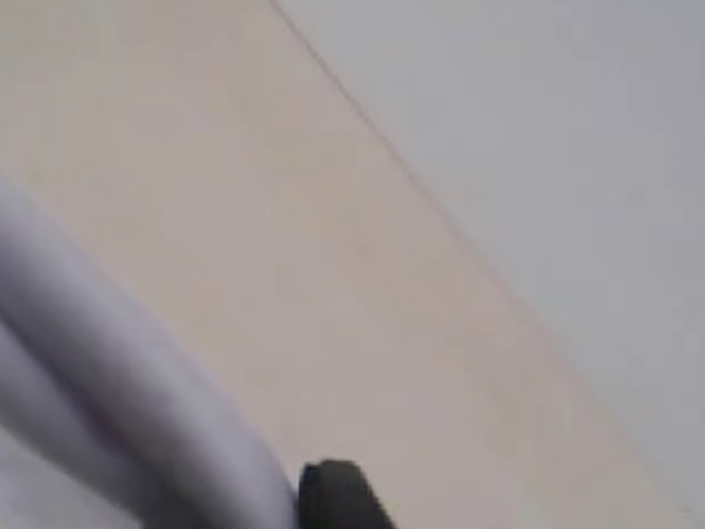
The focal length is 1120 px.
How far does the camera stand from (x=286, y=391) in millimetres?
319

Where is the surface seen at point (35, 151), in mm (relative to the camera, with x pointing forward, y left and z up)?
(283, 82, 29)

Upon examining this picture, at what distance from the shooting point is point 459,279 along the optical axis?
37.9cm

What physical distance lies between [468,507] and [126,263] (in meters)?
0.14

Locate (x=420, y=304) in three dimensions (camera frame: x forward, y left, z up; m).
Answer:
(0.364, -0.022, -0.013)

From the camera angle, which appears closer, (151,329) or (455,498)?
(151,329)

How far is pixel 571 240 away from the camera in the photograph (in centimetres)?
34.8

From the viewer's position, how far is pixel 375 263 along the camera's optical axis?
0.36 meters

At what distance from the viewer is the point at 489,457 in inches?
14.47

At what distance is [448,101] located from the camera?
334 millimetres

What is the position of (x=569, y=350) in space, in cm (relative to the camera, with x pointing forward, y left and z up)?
(38.6, -7.2, -2.8)

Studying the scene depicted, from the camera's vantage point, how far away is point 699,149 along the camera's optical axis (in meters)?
0.30

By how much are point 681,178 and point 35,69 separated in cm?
17.4

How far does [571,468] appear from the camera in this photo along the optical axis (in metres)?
0.39

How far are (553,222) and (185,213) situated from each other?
11.3 centimetres

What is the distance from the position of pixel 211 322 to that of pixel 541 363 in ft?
0.45

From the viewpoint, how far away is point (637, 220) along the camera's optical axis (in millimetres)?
328

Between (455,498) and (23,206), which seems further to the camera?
(455,498)

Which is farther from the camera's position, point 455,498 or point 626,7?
point 455,498

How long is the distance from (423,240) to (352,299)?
40 mm

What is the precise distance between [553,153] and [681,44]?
0.06 metres
